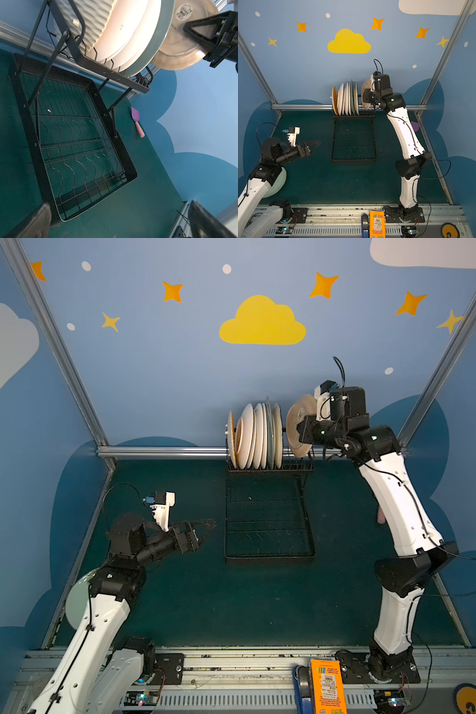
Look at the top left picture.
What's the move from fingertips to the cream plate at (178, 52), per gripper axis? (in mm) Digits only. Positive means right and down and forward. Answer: (130, -95, 266)
